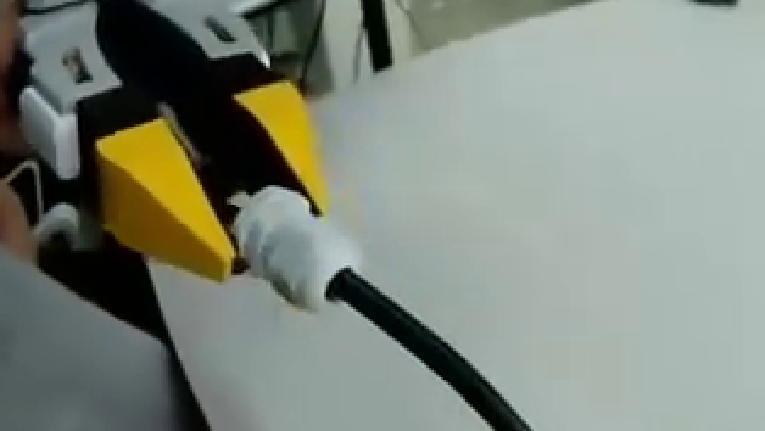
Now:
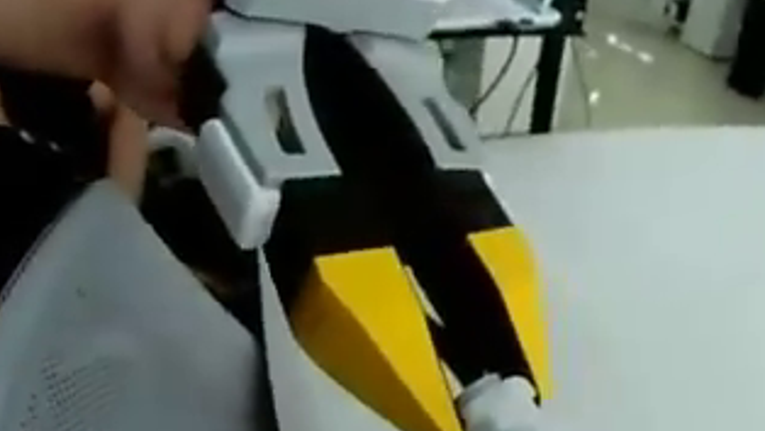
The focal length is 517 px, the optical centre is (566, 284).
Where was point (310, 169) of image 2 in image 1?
[96, 88]
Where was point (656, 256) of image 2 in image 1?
[515, 139]
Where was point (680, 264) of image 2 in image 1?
[540, 138]
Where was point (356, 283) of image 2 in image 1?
[132, 151]
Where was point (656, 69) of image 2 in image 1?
out of view
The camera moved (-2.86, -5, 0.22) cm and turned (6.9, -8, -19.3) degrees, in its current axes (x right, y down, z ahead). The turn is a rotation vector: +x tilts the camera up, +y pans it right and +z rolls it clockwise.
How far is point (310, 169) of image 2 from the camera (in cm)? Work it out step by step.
Same point in image 1: (96, 88)
Lens distortion: too large to triangulate
Estimated depth ≈ 10.8 cm
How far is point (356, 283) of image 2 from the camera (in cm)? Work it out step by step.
Same point in image 1: (132, 151)
Lens distortion: too large to triangulate
Estimated depth ≈ 10.4 cm
